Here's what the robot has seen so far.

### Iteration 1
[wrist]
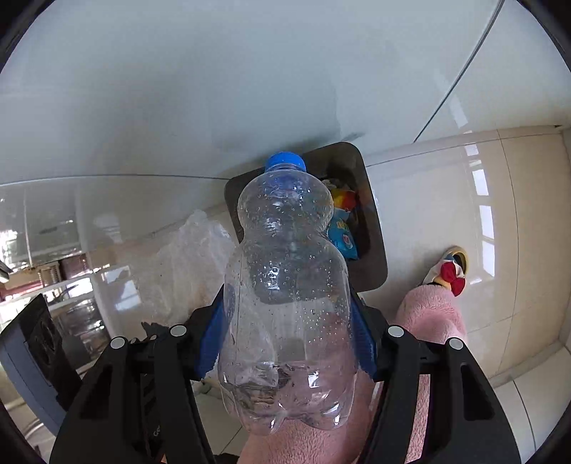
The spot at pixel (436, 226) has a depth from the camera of 48.8 centimeters.
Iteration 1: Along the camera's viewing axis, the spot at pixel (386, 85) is 15.7 centimeters out.

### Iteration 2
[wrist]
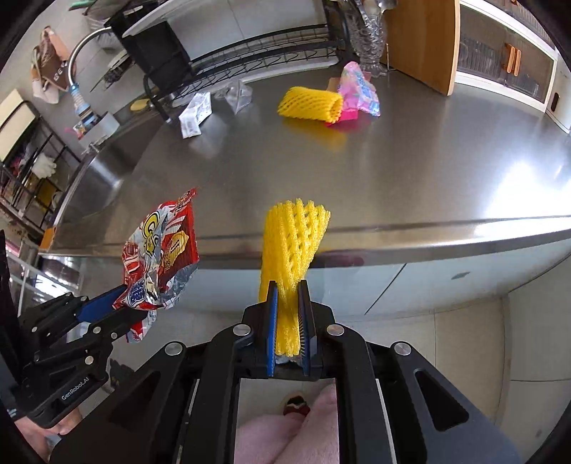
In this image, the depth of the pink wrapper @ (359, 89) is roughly 24.3 centimeters.
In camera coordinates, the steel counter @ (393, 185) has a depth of 19.1 centimeters.
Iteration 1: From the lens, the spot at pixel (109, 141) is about 12.0 centimeters away.
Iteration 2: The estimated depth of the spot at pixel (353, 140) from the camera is 23.1 centimeters.
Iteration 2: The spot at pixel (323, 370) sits 6.3 centimeters from the camera.
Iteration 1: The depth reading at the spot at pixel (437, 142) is 43.7 centimeters.
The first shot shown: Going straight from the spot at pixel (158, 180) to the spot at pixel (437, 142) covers 62.5 centimeters.
